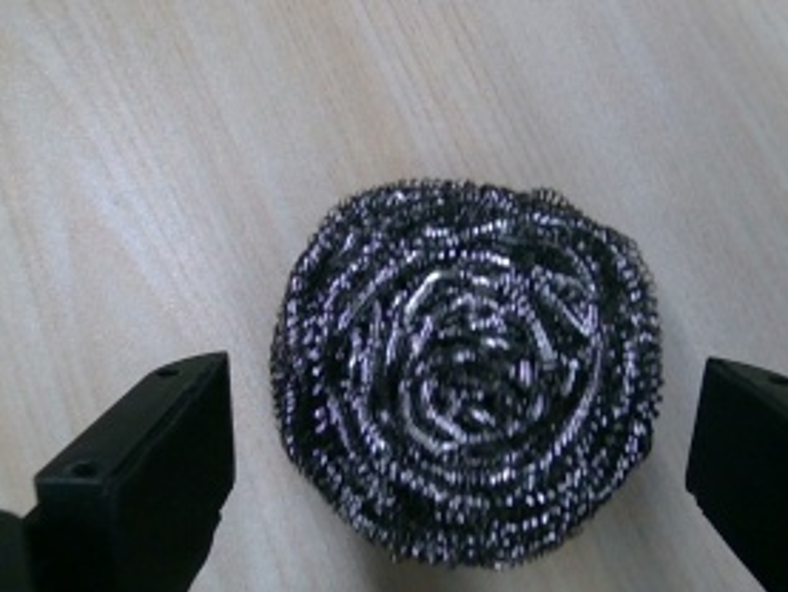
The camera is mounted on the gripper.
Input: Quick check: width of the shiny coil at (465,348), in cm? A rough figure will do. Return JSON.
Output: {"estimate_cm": 6}
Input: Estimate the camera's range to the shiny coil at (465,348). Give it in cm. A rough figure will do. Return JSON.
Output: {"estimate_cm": 8}
